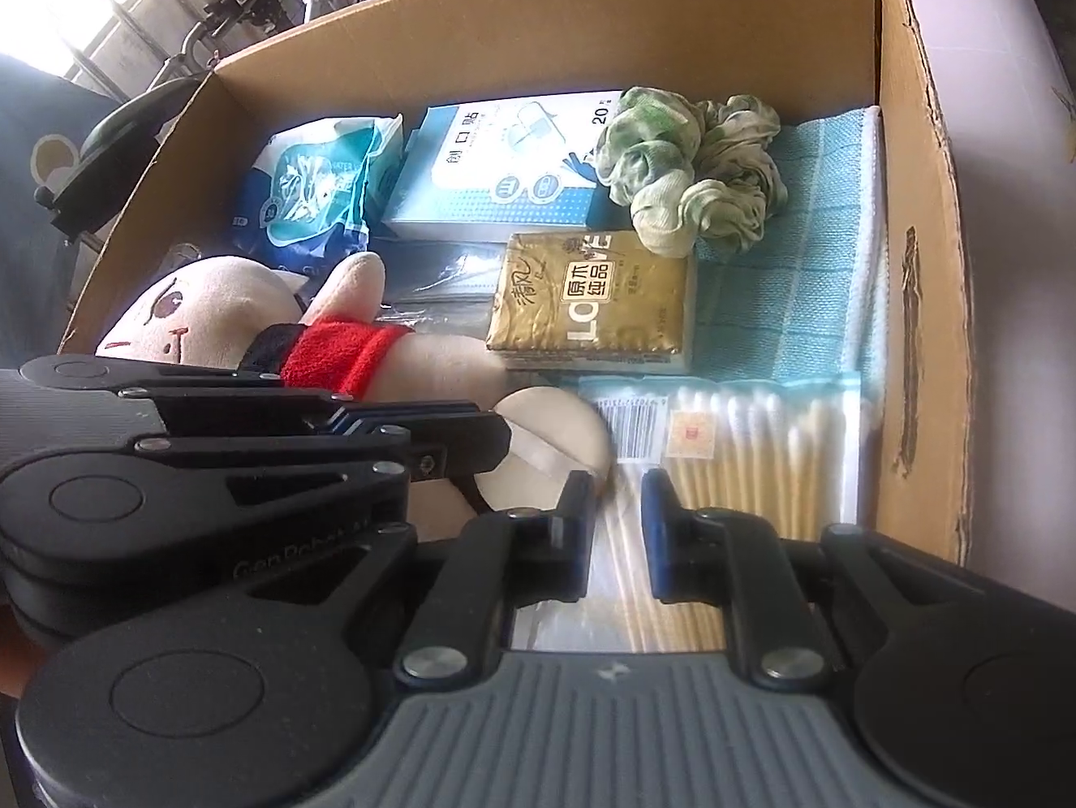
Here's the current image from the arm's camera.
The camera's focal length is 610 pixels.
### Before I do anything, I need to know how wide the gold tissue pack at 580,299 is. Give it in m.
approx. 0.048 m

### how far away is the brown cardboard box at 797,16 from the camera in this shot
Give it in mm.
approx. 194 mm

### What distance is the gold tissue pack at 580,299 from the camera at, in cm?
approx. 20.3 cm

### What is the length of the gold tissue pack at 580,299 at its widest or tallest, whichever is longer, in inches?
approx. 2.7 in

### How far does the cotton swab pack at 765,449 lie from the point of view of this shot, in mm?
approx. 194 mm

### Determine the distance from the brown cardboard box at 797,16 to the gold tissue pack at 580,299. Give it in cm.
approx. 13.4 cm

